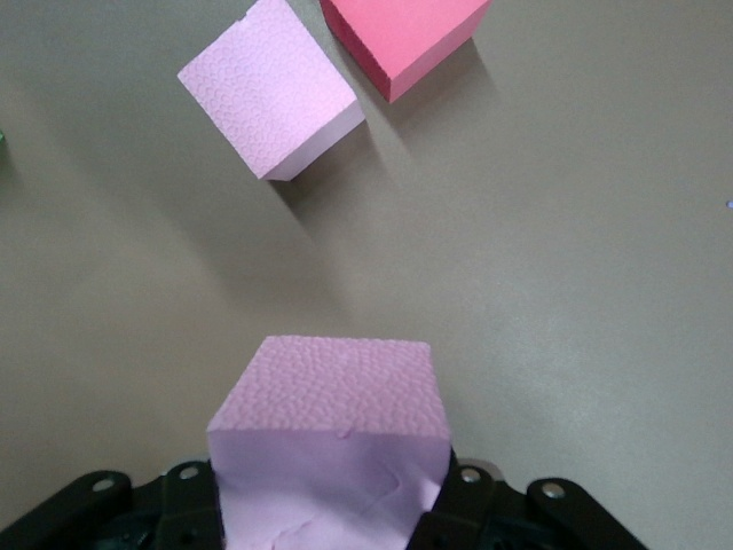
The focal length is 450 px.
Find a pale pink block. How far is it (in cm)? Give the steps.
Pixel: (266, 83)
Edge pixels: (222, 132), (322, 51)
Span in the image = sqrt((322 - 222)^2 + (132 - 51)^2) = 129 px
True span ≈ 5.8 cm
Depth = focal length * true span / span in the image = 450 * 5.8 / 129 = 20.2 cm
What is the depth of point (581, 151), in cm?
26.0
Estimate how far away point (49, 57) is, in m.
0.261
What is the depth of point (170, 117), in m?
0.265
